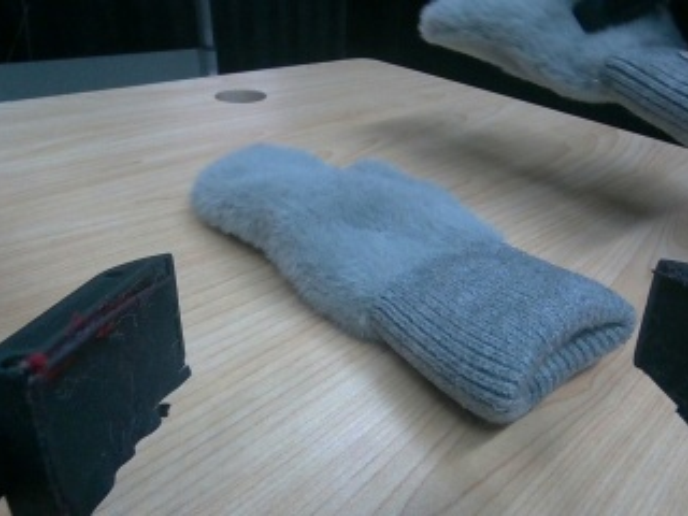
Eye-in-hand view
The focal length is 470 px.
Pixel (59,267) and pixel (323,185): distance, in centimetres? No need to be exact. I'd say 13 centimetres.
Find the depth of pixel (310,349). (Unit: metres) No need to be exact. About 0.18 metres.
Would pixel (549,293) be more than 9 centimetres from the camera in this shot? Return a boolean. true
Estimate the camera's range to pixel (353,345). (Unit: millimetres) About 186 millimetres from the camera.
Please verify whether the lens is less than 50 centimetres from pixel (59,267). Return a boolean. true
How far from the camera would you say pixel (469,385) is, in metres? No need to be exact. That's 0.15 metres.
